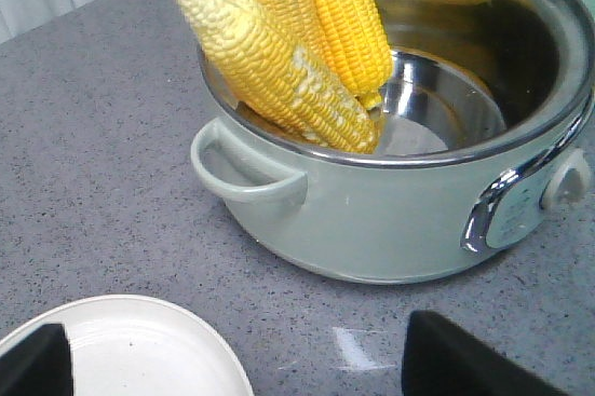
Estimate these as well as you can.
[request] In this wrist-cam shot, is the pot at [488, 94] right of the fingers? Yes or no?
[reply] Yes.
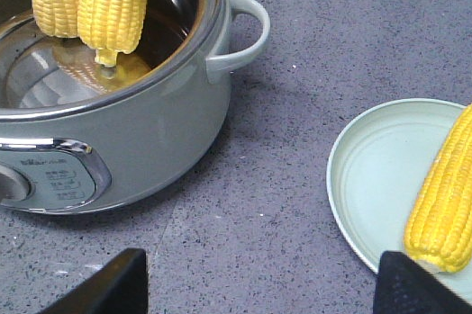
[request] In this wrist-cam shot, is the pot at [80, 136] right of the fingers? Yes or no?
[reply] No.
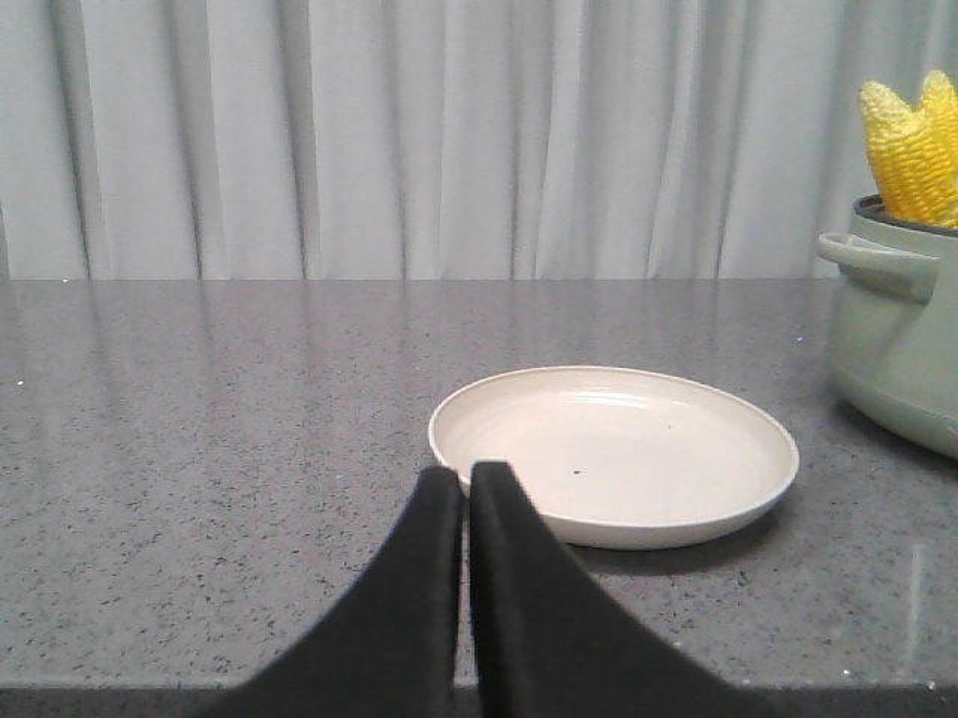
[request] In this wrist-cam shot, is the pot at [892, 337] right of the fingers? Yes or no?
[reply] Yes.
